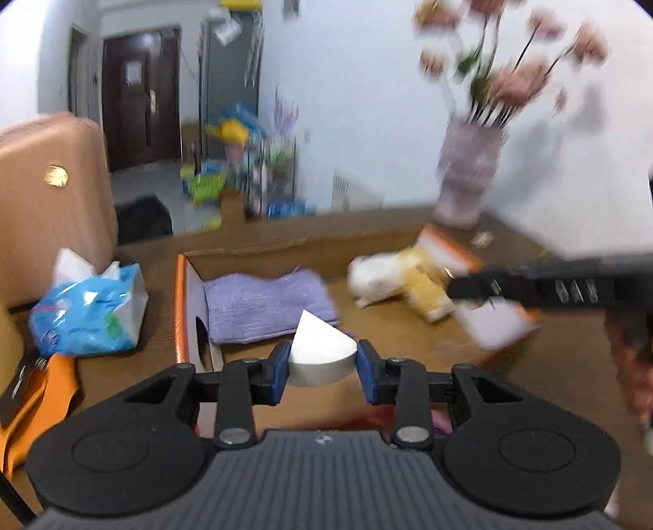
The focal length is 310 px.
From the viewpoint of this photo, the white wedge-shaped sponge at x=320, y=353 is 14.3 centimetres away.
Of the blue tissue pack at x=90, y=313 and the white-and-yellow plush toy at x=399, y=285, the one farther from the camera is the white-and-yellow plush toy.
Of the point at x=101, y=390 and the brown table at x=570, y=367, the shallower in depth is the point at x=101, y=390.
The distance from the blue tissue pack at x=90, y=313 to the white wedge-shaped sponge at x=320, y=353 is 25.9 centimetres.
The image puts the open cardboard box at x=182, y=310 at a depth of 23.9 centimetres.
The folded purple cloth at x=265, y=306 is at a depth of 31.1 centimetres.
In camera coordinates, the point at x=293, y=74 has a depth of 176.7 centimetres.
The straight-line distance between the folded purple cloth at x=265, y=306 and the brown table at x=570, y=367 is 39.5 centimetres.
